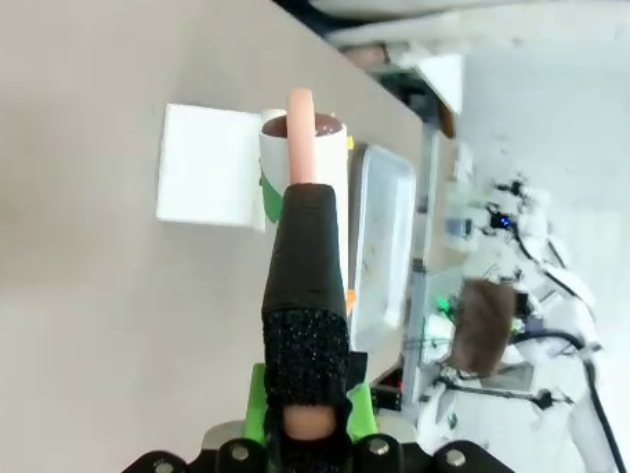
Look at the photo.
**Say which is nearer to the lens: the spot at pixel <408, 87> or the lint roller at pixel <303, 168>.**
the lint roller at pixel <303, 168>

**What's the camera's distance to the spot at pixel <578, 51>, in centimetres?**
326.2 centimetres

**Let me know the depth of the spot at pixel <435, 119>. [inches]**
139.3 inches

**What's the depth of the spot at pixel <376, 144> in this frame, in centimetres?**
90.4 centimetres

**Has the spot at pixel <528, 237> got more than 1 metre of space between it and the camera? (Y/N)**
Y

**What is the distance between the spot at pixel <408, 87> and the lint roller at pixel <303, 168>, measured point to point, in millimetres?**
3604 millimetres

